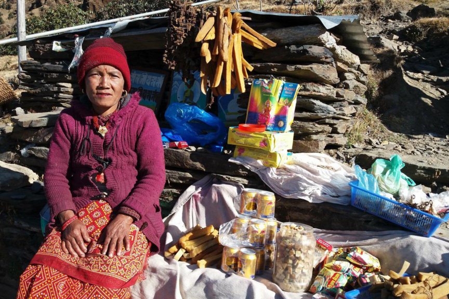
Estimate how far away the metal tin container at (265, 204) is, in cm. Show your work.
Opposite edges: (266, 190), (266, 218)
True size: about 19.5 cm
Apparent size = 218 - 190 = 28 px
Focal length: about 380 px
Depth = focal length * true size / apparent size = 380 * 19.5 / 28 = 264.6 cm
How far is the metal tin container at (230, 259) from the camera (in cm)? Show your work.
Opposite edges: (231, 247), (228, 272)
True size: about 17.0 cm
Apparent size = sqrt((231 - 228)^2 + (272 - 247)^2) = 25 px
Depth = focal length * true size / apparent size = 380 * 17.0 / 25 = 258.4 cm
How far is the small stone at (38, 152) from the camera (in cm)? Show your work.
Opposite edges: (27, 149), (47, 154)
True size: about 24.0 cm
Apparent size = sqrt((47 - 27)^2 + (154 - 149)^2) = 21 px
Depth = focal length * true size / apparent size = 380 * 24.0 / 21 = 434.3 cm
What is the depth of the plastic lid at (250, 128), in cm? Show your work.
Opposite edges: (238, 127), (265, 128)
True size: about 23.7 cm
Apparent size = sqrt((265 - 238)^2 + (128 - 127)^2) = 27 px
Depth = focal length * true size / apparent size = 380 * 23.7 / 27 = 333.6 cm
